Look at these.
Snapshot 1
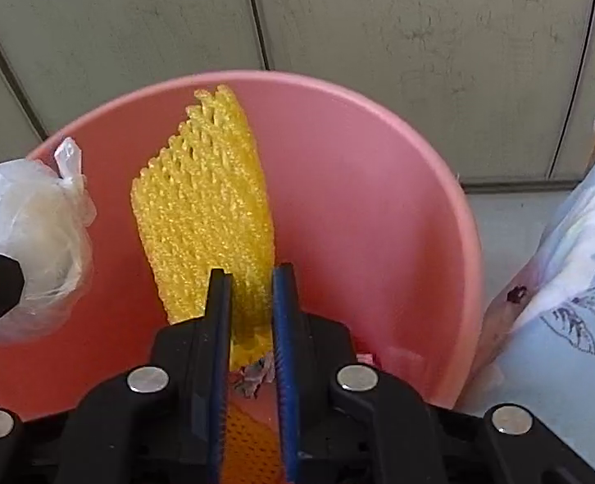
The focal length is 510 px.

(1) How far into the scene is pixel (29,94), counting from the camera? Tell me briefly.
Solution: 0.642 m, roughly.
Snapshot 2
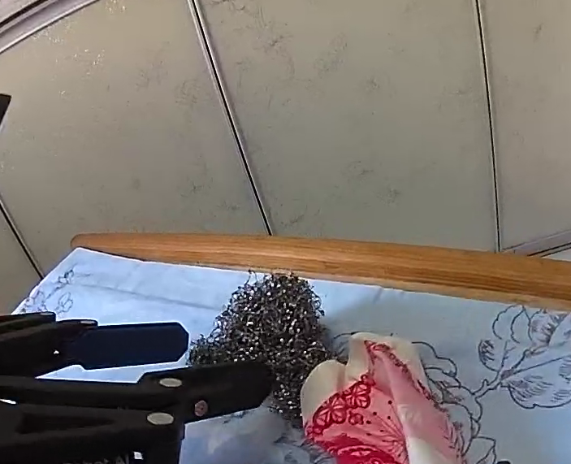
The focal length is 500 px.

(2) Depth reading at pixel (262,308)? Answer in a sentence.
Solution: I'd say 0.205 m.
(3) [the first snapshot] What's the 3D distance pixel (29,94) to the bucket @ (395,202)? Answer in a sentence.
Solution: It comes to 0.630 m.
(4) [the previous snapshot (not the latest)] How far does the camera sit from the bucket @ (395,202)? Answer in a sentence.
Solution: It's about 0.228 m away.
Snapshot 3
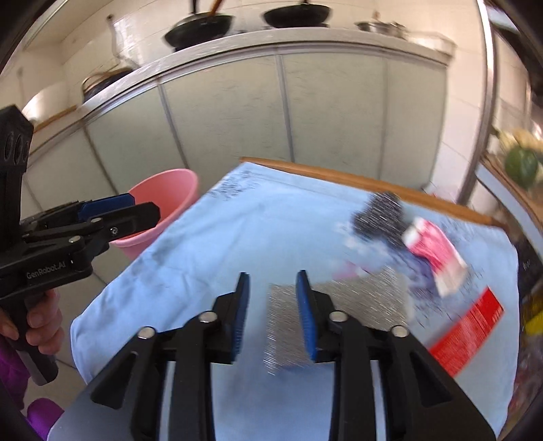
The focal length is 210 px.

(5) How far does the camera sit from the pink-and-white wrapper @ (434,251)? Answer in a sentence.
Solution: I'd say 0.171 m.
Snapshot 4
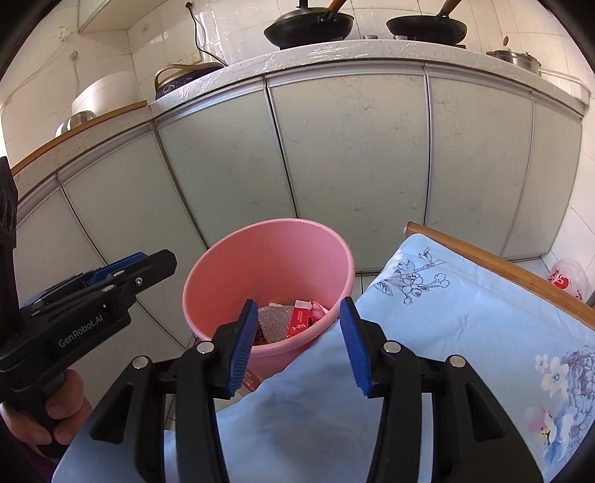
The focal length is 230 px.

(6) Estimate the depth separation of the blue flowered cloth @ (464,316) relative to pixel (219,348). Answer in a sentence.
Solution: That's about 0.099 m.
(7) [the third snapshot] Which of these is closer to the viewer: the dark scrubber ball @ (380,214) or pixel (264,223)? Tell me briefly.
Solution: the dark scrubber ball @ (380,214)
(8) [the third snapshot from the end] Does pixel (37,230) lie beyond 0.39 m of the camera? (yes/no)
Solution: yes
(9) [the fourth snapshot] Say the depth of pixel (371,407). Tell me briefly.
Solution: About 0.143 m from the camera.
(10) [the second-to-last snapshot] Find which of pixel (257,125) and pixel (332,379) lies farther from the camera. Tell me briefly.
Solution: Pixel (257,125), I'd say.
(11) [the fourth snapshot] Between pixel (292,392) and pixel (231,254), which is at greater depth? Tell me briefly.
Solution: Probably pixel (231,254).
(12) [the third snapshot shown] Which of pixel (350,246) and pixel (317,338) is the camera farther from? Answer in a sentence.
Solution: That's pixel (350,246).
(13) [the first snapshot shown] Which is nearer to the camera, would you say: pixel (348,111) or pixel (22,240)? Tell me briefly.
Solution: pixel (22,240)
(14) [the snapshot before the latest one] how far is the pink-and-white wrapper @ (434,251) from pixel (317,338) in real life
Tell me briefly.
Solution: 0.186 m
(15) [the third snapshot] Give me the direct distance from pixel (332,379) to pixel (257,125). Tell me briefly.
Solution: Estimated: 0.713 m.
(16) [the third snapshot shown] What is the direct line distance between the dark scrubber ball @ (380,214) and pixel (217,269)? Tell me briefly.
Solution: Looks like 0.195 m.
